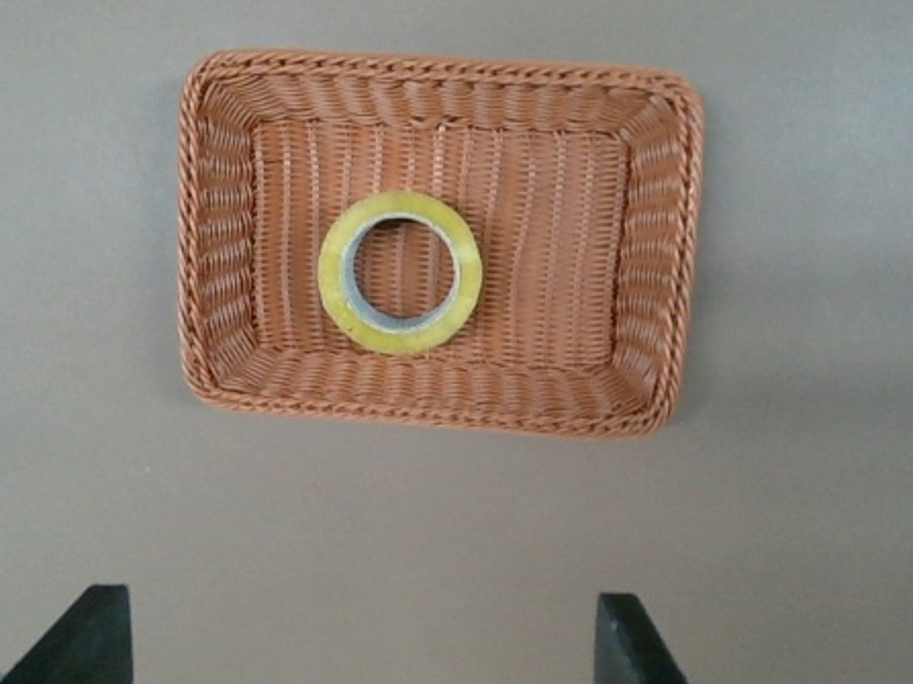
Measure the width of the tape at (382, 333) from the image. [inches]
Looks like 4.3 in.
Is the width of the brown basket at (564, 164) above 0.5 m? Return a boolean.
False
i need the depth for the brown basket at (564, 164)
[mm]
It's 570 mm away.
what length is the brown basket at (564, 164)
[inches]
Roughly 13.5 in at its longest.
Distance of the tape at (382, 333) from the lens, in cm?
I'd say 54.4 cm.
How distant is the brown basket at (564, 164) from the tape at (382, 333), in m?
roughly 0.180 m
